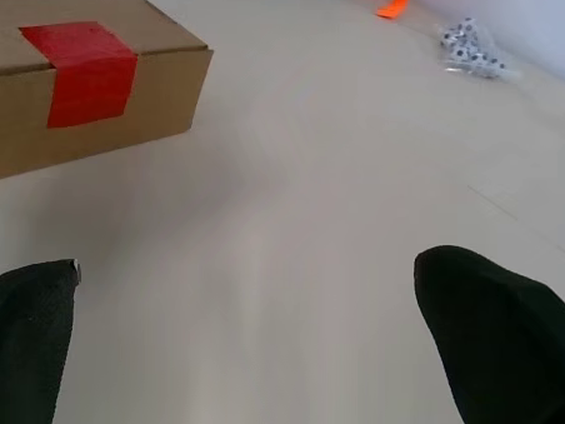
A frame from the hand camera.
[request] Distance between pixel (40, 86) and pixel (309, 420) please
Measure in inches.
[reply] 7.1
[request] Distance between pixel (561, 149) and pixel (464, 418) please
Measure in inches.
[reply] 18.5
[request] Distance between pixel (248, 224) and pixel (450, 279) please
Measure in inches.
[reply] 6.8
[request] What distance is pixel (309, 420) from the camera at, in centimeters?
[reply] 18.4
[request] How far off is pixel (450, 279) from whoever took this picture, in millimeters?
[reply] 92
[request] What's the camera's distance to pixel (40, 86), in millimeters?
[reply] 208
